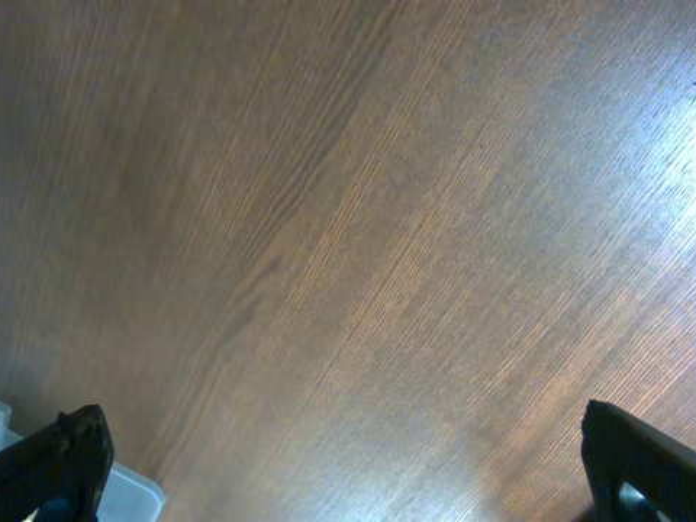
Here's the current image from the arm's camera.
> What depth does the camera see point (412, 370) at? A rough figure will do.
36 centimeters.
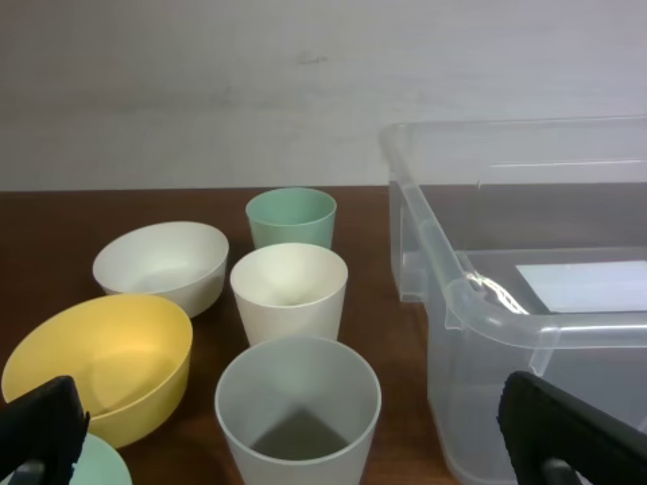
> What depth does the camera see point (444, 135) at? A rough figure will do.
39 centimeters.
